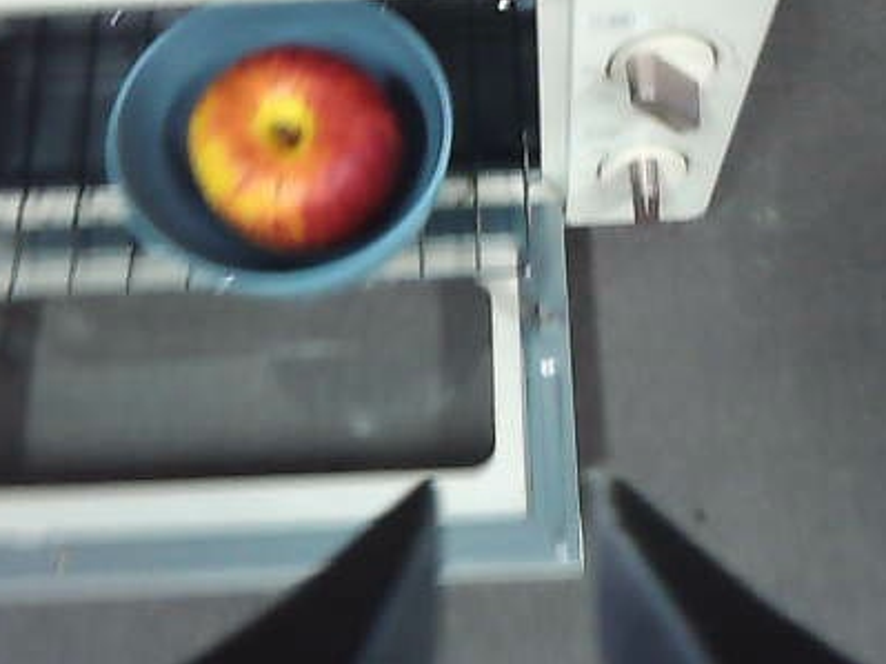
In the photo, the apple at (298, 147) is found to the left of the gripper.
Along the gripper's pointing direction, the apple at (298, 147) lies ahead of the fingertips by 23cm.
